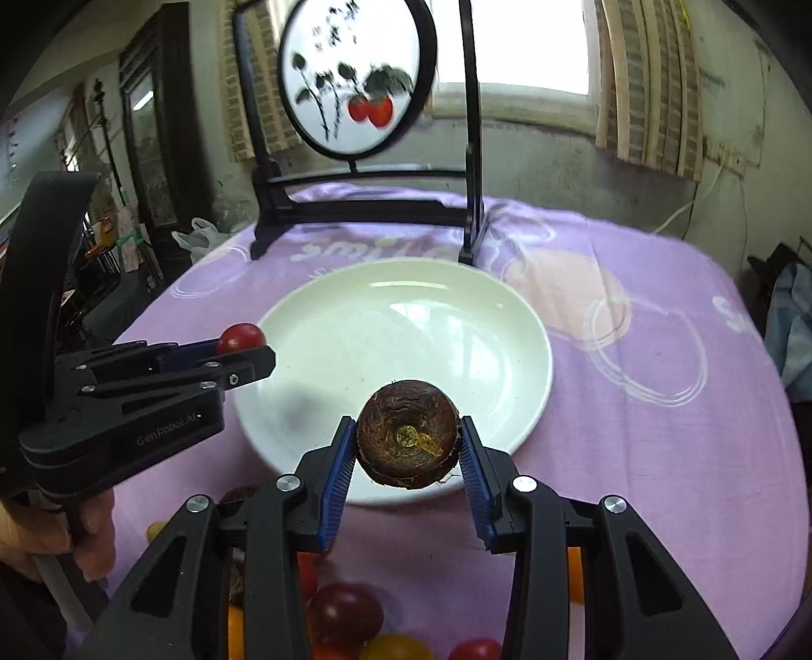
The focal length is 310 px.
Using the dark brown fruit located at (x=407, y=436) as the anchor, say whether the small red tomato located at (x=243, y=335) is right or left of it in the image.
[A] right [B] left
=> [B] left
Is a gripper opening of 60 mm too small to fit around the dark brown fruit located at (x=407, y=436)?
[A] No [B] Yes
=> [A] No
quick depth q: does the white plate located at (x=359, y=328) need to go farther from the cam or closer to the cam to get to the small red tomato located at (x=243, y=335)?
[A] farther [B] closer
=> [B] closer
